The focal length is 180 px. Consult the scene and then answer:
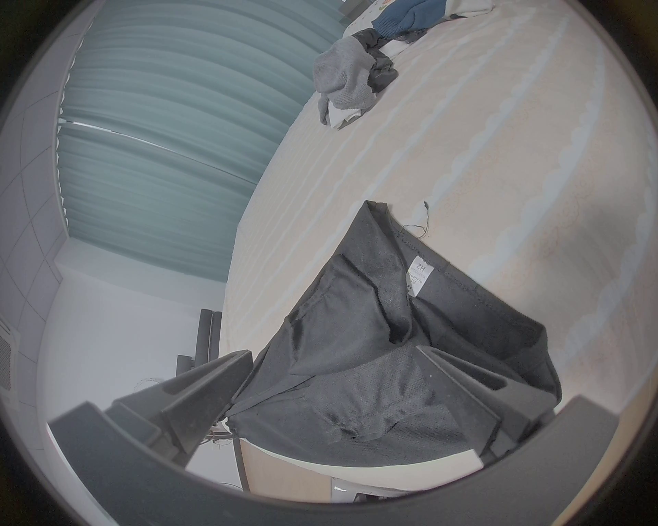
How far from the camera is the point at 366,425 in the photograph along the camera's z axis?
11.3 cm

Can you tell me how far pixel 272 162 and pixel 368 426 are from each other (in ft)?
4.088

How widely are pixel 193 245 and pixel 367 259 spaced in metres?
2.285

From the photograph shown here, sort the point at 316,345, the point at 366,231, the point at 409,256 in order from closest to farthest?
the point at 409,256, the point at 366,231, the point at 316,345

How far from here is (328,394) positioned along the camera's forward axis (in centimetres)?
15.8

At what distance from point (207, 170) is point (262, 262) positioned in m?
1.407

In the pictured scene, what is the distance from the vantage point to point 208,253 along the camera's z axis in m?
1.929

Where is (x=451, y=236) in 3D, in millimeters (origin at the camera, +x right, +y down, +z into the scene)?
(96, -21, 122)

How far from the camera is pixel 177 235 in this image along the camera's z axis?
160.2 cm

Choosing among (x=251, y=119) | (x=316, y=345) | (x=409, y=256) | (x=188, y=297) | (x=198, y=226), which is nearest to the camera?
(x=409, y=256)

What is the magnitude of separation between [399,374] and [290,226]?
0.349 m

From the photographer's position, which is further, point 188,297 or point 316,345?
point 188,297

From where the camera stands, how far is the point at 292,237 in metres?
0.358

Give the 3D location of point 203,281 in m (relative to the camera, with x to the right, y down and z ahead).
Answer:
(-1.786, 0.255, 2.201)

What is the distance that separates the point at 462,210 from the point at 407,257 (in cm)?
6.0

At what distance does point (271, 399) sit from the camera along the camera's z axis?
0.243 meters

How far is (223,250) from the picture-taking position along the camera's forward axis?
195.9 cm

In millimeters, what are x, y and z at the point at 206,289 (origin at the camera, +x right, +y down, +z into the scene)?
(-1720, 357, 2174)

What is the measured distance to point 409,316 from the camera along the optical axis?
12.1 centimetres

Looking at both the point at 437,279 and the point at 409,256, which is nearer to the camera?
the point at 437,279

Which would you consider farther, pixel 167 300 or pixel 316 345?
pixel 167 300

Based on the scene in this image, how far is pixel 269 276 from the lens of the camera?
413 mm

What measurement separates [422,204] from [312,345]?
19.5cm
